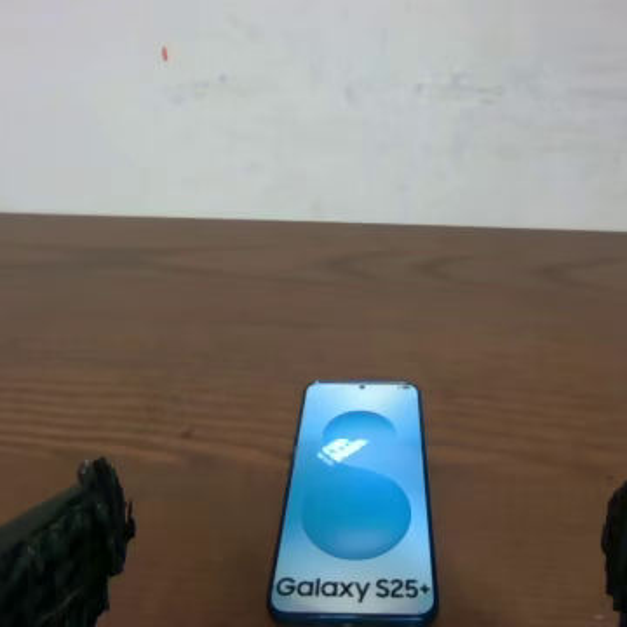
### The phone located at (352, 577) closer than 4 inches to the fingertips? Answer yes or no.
no

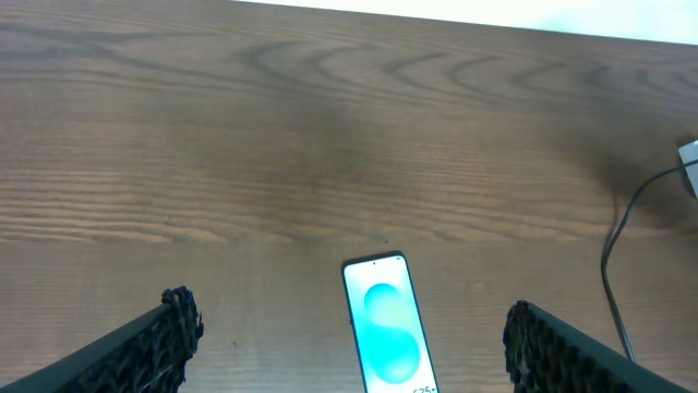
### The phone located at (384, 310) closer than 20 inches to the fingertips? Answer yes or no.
yes

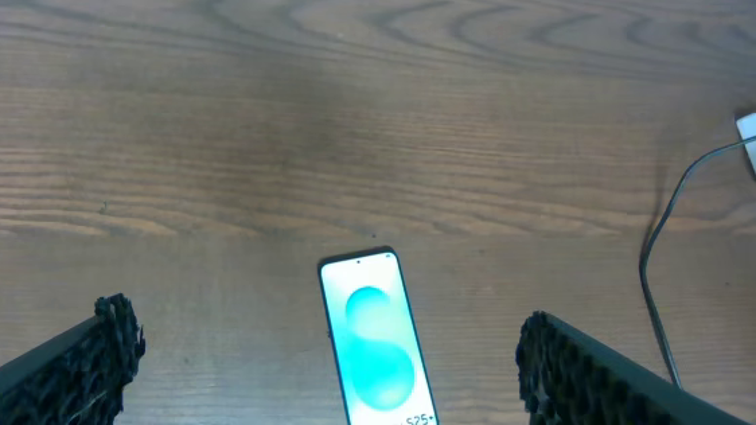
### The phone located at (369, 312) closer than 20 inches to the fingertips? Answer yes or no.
yes

